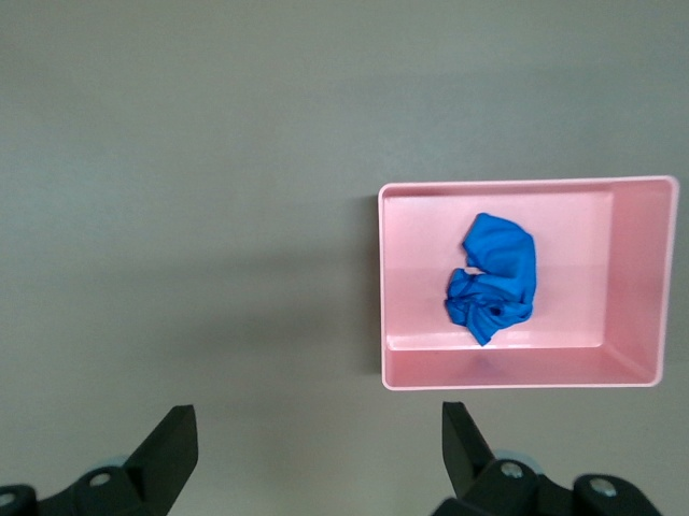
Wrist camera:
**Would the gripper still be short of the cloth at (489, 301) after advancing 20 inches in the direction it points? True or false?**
false

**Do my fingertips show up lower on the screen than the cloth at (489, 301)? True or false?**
True.

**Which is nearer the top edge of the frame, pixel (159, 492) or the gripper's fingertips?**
The gripper's fingertips are closer to the top edge than pixel (159, 492).

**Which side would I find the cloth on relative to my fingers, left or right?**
For alignment with the cloth, the direction of travel is right.

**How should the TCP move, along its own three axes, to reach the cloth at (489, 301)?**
Measured from the fingertips in the end effector's frame, the cloth at (489, 301) lies 7.7 inches to the right, 1.4 inches down and 14.4 inches forward.

